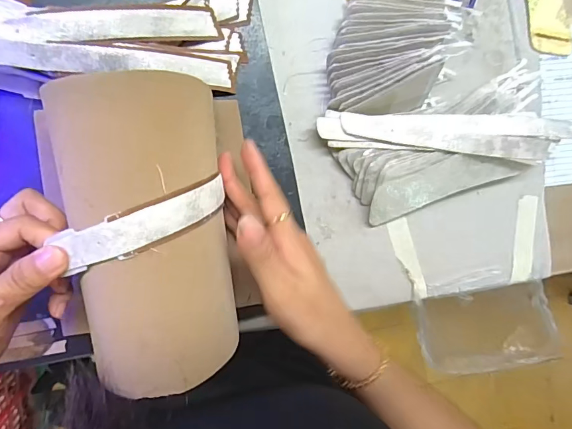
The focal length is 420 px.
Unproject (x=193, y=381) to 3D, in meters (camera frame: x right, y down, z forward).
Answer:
(-0.054, 0.097, 0.239)

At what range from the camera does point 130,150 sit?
21.6 cm

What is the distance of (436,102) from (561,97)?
13.0cm

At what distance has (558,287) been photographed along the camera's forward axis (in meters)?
1.302

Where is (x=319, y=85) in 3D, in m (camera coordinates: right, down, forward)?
(0.029, -0.117, 0.379)

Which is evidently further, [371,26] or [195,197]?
[371,26]

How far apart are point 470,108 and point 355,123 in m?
0.105

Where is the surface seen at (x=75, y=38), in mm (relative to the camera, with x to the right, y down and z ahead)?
(-146, -122, 275)

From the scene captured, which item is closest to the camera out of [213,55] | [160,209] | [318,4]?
[160,209]

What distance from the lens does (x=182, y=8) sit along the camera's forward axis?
0.306 meters

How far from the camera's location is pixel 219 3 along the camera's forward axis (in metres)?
0.327

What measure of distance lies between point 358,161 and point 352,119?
0.122 feet

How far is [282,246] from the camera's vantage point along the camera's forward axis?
281 millimetres

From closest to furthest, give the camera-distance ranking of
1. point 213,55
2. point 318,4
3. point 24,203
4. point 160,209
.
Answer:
point 160,209 → point 24,203 → point 213,55 → point 318,4

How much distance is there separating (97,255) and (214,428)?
0.376 feet

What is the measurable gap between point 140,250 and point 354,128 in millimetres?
219

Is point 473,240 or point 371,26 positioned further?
point 473,240

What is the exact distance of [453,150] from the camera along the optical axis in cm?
37.2

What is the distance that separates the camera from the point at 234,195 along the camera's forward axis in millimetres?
308

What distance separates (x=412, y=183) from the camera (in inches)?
14.75

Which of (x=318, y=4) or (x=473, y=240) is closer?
(x=318, y=4)

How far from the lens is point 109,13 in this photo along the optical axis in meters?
0.279

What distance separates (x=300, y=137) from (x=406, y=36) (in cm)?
11.8
